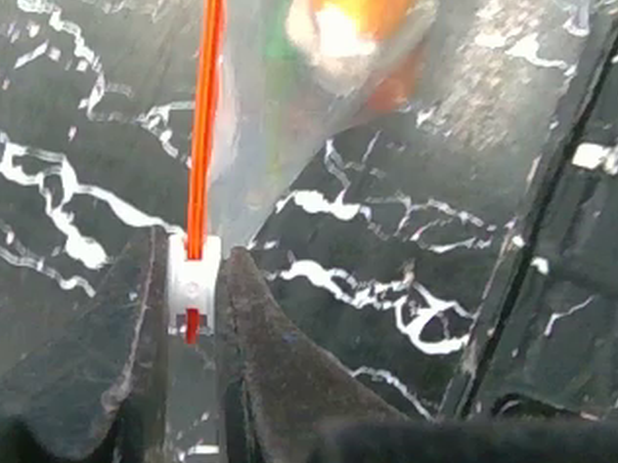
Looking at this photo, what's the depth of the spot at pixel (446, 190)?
15.7 inches.

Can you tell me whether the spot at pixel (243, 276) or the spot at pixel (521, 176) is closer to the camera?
The spot at pixel (243, 276).

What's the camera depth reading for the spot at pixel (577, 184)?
15.8 inches.

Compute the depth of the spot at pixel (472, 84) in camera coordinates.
15.3 inches.

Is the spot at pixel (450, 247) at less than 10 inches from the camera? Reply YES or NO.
NO.

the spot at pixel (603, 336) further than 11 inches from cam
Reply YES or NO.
YES.

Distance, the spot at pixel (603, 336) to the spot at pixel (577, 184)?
2.8 inches.

